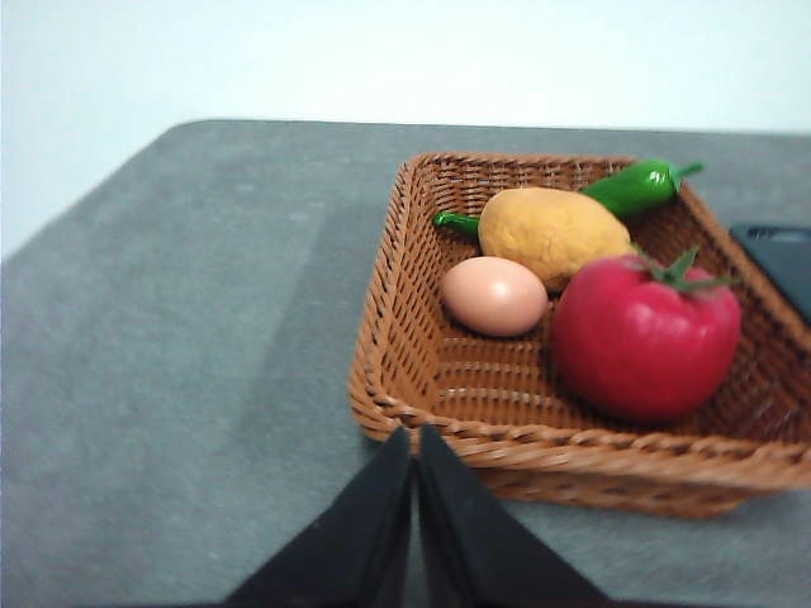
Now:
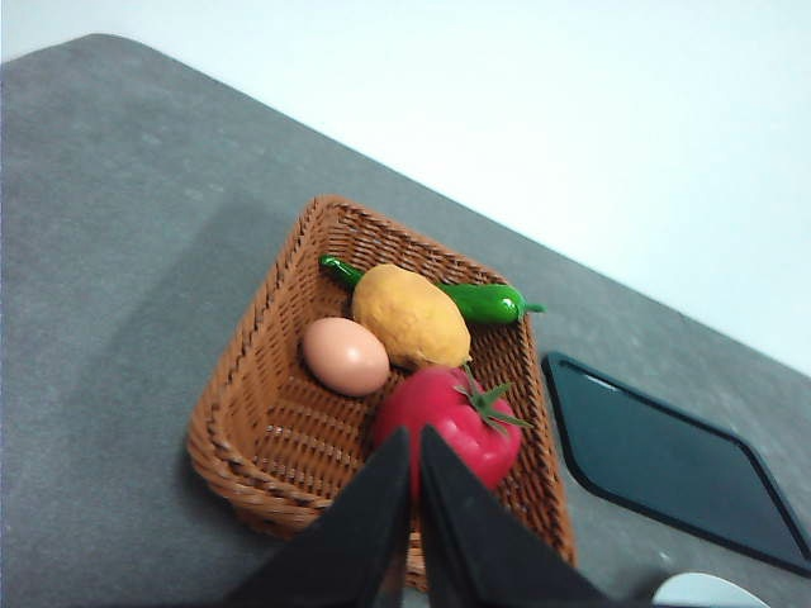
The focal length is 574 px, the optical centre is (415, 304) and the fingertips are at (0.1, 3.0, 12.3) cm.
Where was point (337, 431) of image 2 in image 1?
[515, 375]
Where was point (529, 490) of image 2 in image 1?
[774, 361]
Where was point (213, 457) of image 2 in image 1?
[383, 418]
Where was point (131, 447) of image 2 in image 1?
[311, 451]
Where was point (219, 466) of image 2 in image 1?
[392, 425]
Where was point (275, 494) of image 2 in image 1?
[463, 436]
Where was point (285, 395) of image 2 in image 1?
[447, 357]
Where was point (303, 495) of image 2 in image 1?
[494, 429]
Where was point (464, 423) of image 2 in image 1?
[657, 301]
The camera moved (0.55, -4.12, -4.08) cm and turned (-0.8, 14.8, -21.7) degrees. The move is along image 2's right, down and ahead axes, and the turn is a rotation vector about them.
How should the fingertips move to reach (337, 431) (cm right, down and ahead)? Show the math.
Same point in image 1: (515, 375)
Lens distortion: small
With the camera's turn undone = (515, 375) rotated by (0.8, -14.8, 21.7) degrees = (337, 371)
Parallax in y = 371 − 431 = -60 px
Pixels from centre = 371 − 304 = 67 px
Depth = (focal length × move down − pixels from centre × move ahead) / parallax = (574 × (-4.12) − 67 × (-4.08)) / (-60) = (-2364.88 − (-273.36)) / (-60) = -2091.52 / (-60) = 34.9 cm
Right of the camera = (x − centre x) × depth / focal length = (337 − 415) × 34.9 / 574 = -4.7 cm
Down from the camera = (y − centre y) × depth / focal length = (431 − 304) × 34.9 / 574 = 7.7 cm
From the fingertips = (right, down, depth) − fingertips = (-4.7, 7.7, 34.9) − (0.1, 3.0, 12.3) = (-4.8, 4.7, 22.6) cm
Would closing now pinch that exact spot? no
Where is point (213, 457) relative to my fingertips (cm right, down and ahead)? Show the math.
Same point in image 1: (383, 418)
Lens distortion: small
With the camera's turn undone = (383, 418) rotated by (0.8, -14.8, 21.7) degrees = (191, 366)
Parallax in y = 366 − 457 = -91 px
Pixels from centre = 366 − 304 = 62 px
Depth = (focal length × move down − pixels from centre × move ahead) / parallax = (574 × (-4.12) − 62 × (-4.08)) / (-91) = (-2364.88 − (-252.96)) / (-91) = -2111.92 / (-91) = 23.2 cm
Right of the camera = (x − centre x) × depth / focal length = (213 − 415) × 23.2 / 574 = -8.2 cm
Down from the camera = (y − centre y) × depth / focal length = (457 − 304) × 23.2 / 574 = 6.2 cm
From the fingertips = (right, down, depth) − fingertips = (-8.2, 6.2, 23.2) − (0.1, 3.0, 12.3) = (-8.3, 3.2, 10.9) cm
Would closing now pinch that exact spot? no
